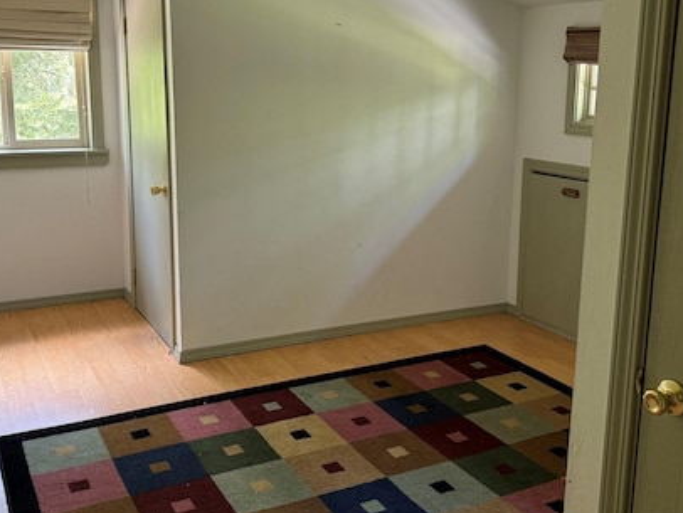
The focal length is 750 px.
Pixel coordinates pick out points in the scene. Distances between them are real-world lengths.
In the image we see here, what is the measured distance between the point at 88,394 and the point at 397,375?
4.75 ft

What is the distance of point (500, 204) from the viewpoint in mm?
4496

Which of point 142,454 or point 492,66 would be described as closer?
point 142,454

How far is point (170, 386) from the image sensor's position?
11.5 feet

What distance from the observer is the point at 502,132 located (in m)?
4.39

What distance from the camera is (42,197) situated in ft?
14.4

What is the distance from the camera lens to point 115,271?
4.71m

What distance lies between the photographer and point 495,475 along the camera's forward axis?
2846mm

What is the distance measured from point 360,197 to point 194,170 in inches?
37.2

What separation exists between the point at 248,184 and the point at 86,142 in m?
1.38

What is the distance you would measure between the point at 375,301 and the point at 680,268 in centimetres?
290

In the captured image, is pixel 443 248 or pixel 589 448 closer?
pixel 589 448

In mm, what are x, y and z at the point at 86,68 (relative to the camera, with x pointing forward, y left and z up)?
(4330, 1518, 1120)

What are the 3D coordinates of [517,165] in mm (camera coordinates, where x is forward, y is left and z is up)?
(4451, -1038, 541)

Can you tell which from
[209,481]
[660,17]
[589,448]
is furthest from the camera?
[209,481]

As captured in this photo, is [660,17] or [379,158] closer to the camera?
[660,17]

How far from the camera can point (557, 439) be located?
312 centimetres

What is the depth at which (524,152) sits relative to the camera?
4.39 metres

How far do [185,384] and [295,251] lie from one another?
875 millimetres

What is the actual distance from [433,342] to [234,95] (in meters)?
1.72

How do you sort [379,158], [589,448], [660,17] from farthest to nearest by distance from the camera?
[379,158]
[589,448]
[660,17]

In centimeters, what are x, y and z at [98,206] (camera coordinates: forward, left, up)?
(456, 150, 31)

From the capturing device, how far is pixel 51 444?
116 inches
